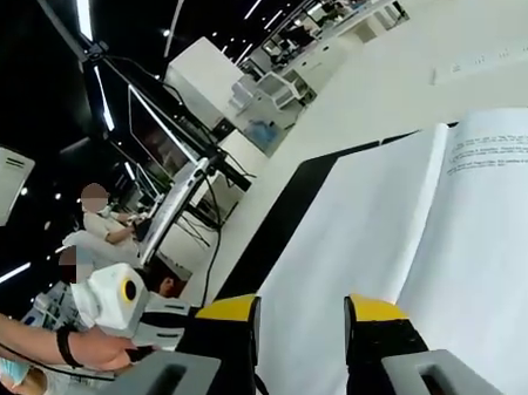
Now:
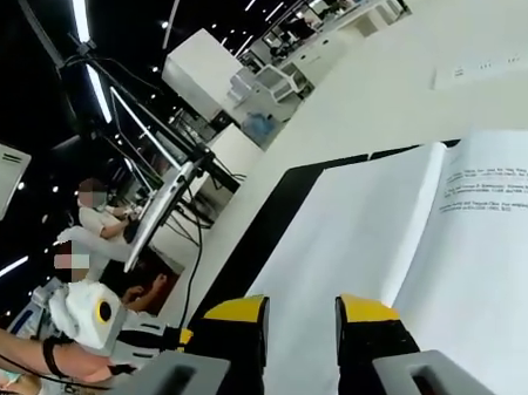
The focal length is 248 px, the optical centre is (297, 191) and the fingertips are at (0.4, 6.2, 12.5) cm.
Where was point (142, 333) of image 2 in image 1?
[166, 314]
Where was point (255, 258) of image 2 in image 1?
[268, 254]
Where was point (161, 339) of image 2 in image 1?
[186, 318]
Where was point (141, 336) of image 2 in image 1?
[165, 317]
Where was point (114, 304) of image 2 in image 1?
[138, 284]
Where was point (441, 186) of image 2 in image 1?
[446, 159]
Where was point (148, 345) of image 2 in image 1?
[172, 325]
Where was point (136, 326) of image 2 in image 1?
[160, 307]
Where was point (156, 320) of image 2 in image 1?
[180, 301]
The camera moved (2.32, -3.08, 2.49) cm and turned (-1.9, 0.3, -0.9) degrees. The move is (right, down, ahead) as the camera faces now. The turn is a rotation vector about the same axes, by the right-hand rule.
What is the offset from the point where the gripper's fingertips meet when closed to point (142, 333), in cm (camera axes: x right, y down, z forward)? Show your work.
Match in image 1: (166, 314)
Lens distortion: too large to triangulate
Depth by eye ~ 20.9 cm
Right of the camera ~ -17.8 cm
Down from the camera ~ 16.4 cm
Offset = (right, down, depth) - fingertips = (-17.8, 16.4, 20.9) - (0.4, 6.2, 12.5) = (-18.2, 10.2, 8.4) cm
Between the fingers? no
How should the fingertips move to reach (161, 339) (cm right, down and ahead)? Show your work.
Match in image 1: (186, 318)
Lens distortion: too large to triangulate
Depth by eye ~ 21.0 cm
Right of the camera ~ -15.2 cm
Down from the camera ~ 16.6 cm
Offset = (right, down, depth) - fingertips = (-15.2, 16.6, 21.0) - (0.4, 6.2, 12.5) = (-15.6, 10.4, 8.5) cm
Between the fingers? no
